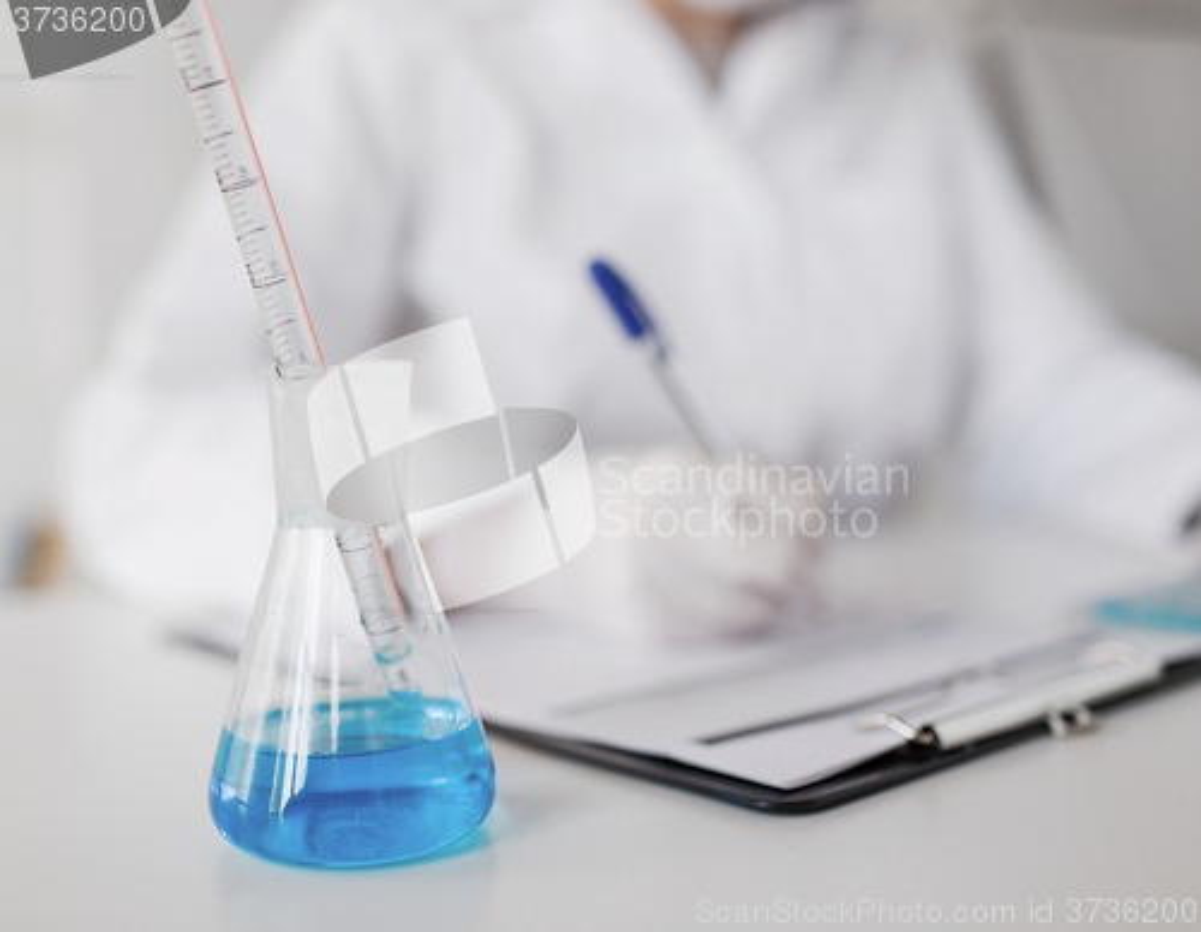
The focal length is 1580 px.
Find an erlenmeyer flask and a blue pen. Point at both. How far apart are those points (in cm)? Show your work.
Erlenmeyer flask: pixel (339, 680), depth: about 41.1 cm
Blue pen: pixel (656, 354), depth: about 67.0 cm
Gap across the image: about 13.8 cm
Depth gap = 67.0 - 41.1 = 25.9 cm
Total distance = sqrt(gap across the image^2 + depth gap^2) = sqrt(13.8^2 + 25.9^2) = 29.3 cm
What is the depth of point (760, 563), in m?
0.626
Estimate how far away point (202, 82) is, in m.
0.391
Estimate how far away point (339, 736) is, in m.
0.406
